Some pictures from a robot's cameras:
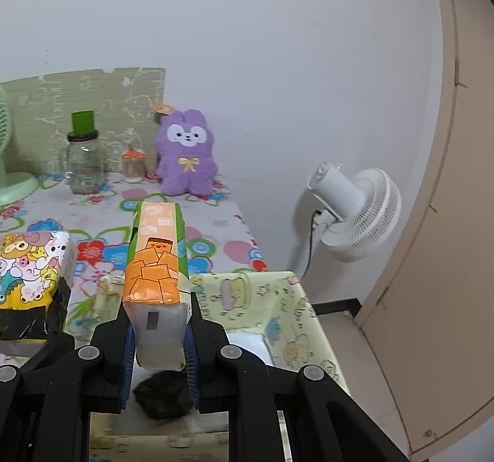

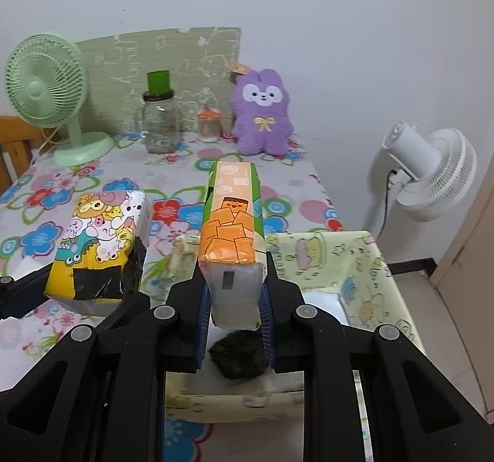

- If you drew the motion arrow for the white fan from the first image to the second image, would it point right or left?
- right
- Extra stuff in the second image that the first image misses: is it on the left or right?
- left
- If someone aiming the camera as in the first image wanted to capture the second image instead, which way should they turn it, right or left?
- left
